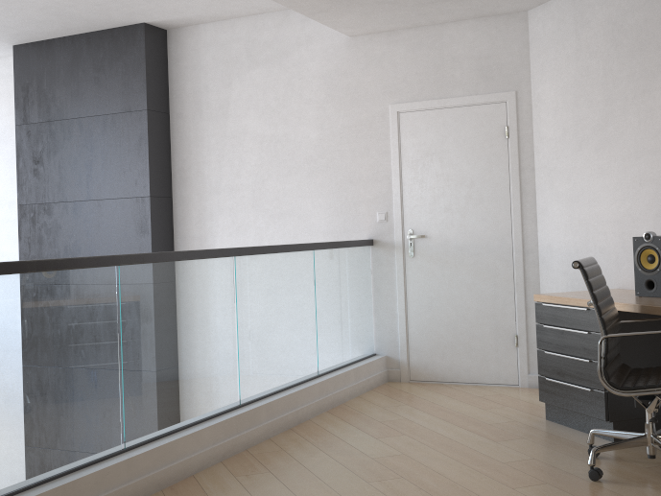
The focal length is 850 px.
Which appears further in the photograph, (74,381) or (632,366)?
(632,366)

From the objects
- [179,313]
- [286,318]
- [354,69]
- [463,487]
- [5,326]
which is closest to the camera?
[5,326]

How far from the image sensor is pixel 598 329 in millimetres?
4553

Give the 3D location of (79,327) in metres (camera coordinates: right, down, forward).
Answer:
(-1.08, 0.34, 3.66)

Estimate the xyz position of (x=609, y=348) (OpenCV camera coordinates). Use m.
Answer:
(1.26, 0.45, 3.89)

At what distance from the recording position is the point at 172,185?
292 inches

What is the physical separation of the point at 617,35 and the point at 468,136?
4.61 feet

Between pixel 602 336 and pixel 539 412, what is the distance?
1.65 metres

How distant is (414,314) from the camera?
6.50 m

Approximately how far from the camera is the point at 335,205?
676 cm

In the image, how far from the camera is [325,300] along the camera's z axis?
19.3 ft

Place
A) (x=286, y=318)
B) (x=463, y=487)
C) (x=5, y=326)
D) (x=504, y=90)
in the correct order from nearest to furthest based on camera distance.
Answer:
(x=5, y=326), (x=463, y=487), (x=286, y=318), (x=504, y=90)

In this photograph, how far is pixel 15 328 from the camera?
131 inches

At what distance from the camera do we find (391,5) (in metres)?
5.75

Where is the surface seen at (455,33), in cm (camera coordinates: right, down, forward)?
(93, -160, 629)

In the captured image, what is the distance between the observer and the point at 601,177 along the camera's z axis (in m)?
5.39

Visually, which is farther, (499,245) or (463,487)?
(499,245)

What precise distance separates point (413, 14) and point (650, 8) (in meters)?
1.73

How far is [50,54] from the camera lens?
7559mm

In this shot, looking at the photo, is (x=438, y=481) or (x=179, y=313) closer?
(x=438, y=481)

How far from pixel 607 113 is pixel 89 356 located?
345 centimetres

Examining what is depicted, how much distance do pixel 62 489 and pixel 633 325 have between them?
9.78 ft

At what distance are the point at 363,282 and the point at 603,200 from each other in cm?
192
